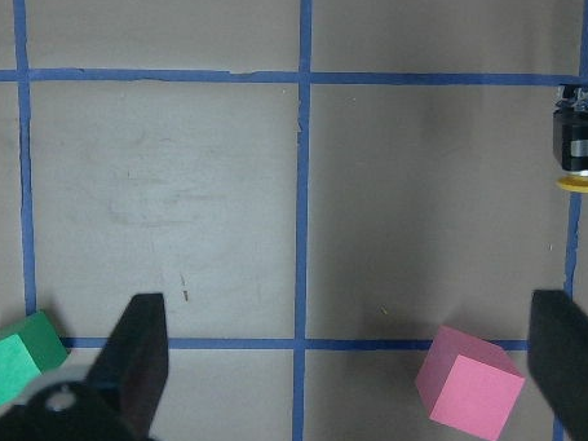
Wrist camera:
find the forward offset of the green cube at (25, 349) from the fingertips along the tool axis 28.7 centimetres.
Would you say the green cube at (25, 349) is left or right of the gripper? Left.
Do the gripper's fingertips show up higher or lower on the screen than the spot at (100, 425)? Higher.
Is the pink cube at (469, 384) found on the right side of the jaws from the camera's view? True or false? True.
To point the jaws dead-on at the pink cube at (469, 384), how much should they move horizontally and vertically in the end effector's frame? Right by 11.4 centimetres / down by 20.5 centimetres.
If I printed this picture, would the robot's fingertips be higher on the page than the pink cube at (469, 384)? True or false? True.
